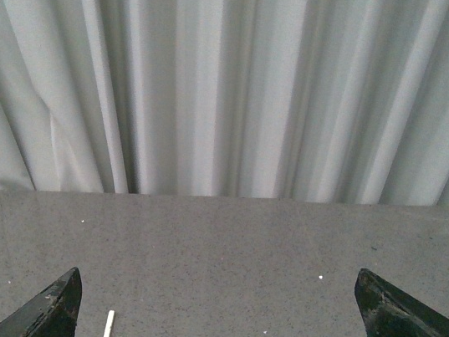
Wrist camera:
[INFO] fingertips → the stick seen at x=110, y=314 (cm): 37.7
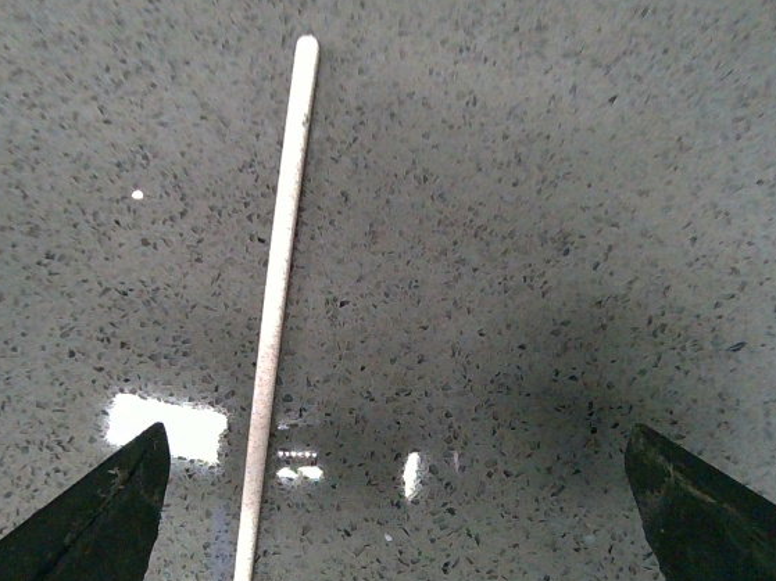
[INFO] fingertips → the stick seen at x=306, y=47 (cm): 13.6
